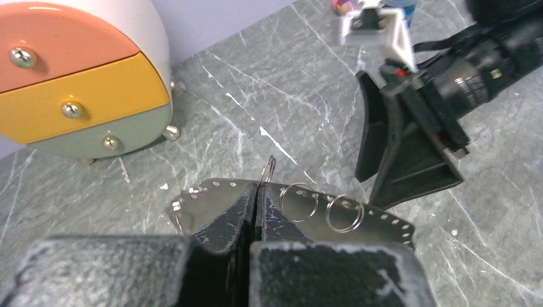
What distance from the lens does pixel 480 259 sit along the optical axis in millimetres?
309

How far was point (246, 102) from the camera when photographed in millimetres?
503

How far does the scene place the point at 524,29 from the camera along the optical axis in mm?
197

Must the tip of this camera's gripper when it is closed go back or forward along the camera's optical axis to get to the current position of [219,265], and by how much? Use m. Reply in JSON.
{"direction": "back", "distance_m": 0.106}

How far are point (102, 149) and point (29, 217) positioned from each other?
0.158 metres

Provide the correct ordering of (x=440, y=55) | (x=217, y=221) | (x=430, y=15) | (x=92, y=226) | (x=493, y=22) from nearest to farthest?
1. (x=217, y=221)
2. (x=493, y=22)
3. (x=440, y=55)
4. (x=92, y=226)
5. (x=430, y=15)

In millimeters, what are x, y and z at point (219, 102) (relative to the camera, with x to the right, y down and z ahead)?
(-96, -98, 514)

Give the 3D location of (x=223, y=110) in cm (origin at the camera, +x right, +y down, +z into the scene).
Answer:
(-8.5, -8.1, 50.1)

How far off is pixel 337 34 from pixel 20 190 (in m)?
0.656

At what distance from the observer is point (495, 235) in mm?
320

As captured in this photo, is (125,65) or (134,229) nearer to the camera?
(125,65)

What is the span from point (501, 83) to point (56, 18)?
0.414m

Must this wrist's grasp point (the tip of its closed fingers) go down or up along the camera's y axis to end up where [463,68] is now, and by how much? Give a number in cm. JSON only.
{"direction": "up", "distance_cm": 8.5}

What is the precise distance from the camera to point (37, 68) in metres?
0.311

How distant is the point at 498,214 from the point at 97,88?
519 mm

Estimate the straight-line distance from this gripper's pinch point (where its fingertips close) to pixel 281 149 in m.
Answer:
0.288

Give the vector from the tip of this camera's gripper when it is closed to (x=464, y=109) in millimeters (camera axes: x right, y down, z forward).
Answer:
(161, -54, 69)

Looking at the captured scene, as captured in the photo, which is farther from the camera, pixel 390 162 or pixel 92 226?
pixel 92 226

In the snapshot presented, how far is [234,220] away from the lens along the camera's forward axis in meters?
0.092

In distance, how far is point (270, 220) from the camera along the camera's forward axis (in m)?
0.092

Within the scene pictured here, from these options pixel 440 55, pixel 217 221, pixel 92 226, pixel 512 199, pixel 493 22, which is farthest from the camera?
pixel 92 226

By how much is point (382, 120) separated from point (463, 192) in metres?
0.172

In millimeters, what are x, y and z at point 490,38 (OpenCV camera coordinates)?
(166, -89, 206)

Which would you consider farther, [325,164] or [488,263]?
[325,164]

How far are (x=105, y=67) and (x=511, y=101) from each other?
575 mm

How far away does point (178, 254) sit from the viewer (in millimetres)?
33

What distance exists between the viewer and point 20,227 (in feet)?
1.394
